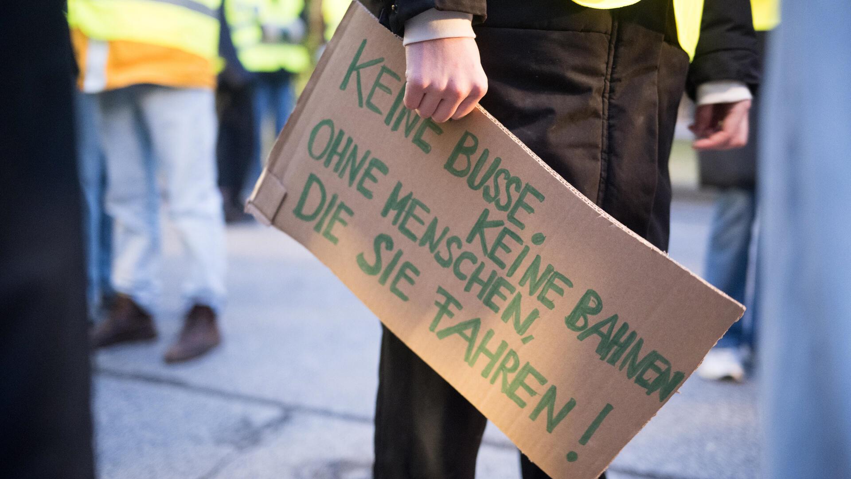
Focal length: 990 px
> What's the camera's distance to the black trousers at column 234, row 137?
4.35 meters
